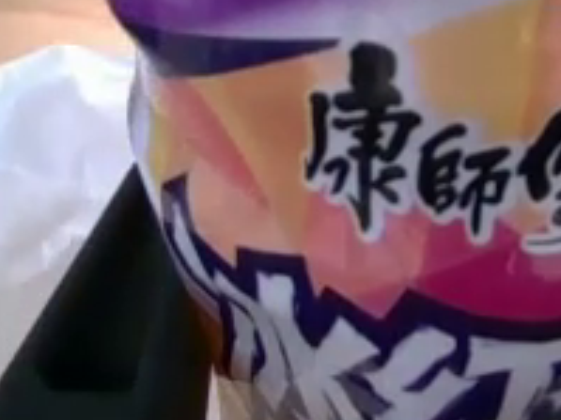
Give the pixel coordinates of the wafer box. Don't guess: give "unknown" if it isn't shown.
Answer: unknown
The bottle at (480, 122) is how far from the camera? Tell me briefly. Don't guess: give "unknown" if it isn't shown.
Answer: About 65 mm from the camera.
